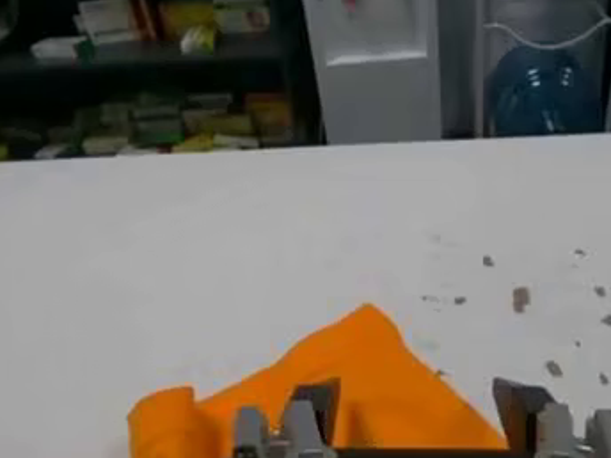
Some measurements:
Query: Tell me the distance from the camera to point (508, 36). Use feet. Answer in JSON.
Result: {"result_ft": 4.9}
Query: Which of the two, point (166, 448) or point (523, 112), is further from the camera? Answer in JSON.
Result: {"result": "point (523, 112)"}
Query: Report the depth difference of point (492, 93) with respect to point (432, 325). Use feet. Answer in JSON.
Result: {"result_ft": 4.0}
Query: What is the distance between the camera and point (363, 31), in feet? Answer in JSON.
Result: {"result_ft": 4.4}
Query: Estimate how far from the lens point (142, 6) is. Use feet. Answer in JSON.
Result: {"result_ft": 5.5}
